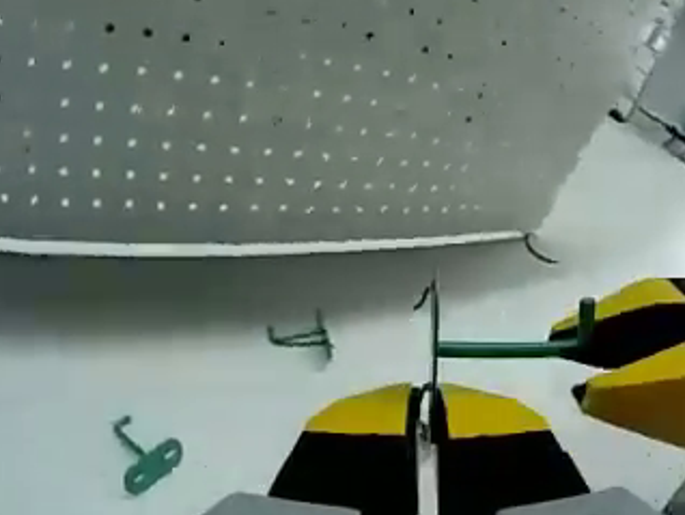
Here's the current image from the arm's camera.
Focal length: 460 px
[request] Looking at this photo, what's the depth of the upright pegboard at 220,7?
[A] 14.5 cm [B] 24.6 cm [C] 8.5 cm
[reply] B
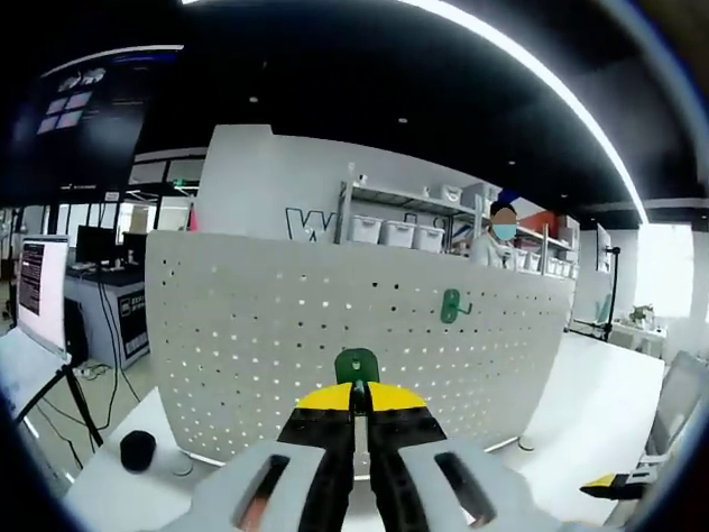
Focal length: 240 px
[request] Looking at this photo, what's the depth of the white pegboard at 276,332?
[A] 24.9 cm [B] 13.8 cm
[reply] A
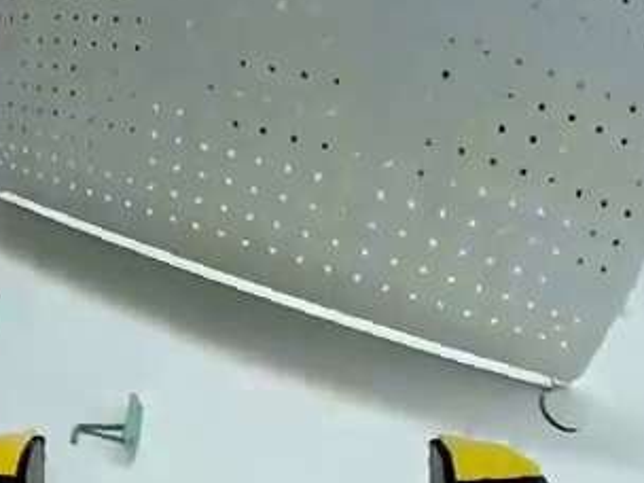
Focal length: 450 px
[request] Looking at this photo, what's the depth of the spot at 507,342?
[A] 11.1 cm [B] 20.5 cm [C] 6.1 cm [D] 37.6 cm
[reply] D
